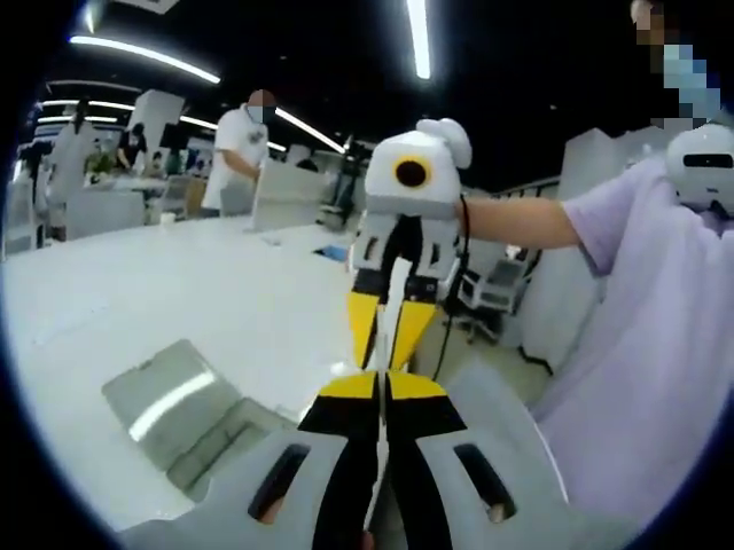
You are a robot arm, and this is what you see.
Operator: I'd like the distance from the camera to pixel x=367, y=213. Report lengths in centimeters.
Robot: 20.9 cm
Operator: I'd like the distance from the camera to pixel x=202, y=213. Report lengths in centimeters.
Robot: 127.0 cm
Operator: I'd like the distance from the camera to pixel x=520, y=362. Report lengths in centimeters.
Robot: 199.3 cm
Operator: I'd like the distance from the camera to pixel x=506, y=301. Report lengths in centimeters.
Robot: 215.3 cm
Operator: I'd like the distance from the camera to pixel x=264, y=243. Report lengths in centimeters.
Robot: 100.4 cm
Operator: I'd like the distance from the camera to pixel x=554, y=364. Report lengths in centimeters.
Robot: 176.8 cm
